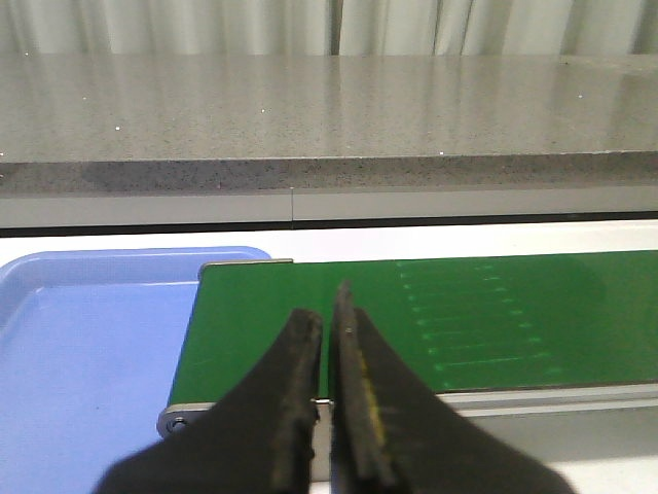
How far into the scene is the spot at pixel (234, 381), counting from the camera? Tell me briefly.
The distance from the camera to the spot at pixel (234, 381) is 31.8 cm.
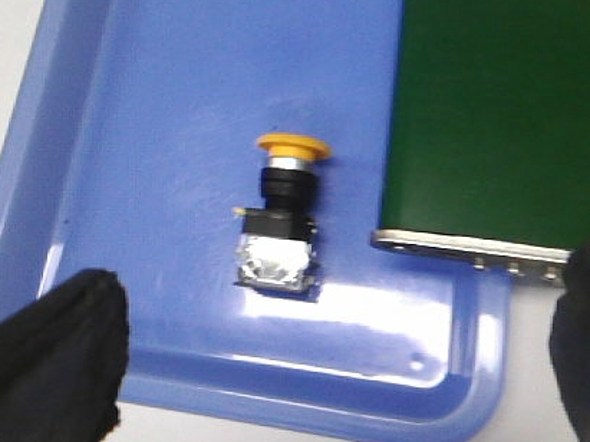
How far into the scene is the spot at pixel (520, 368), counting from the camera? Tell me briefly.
The distance from the camera to the spot at pixel (520, 368) is 33.3 cm.
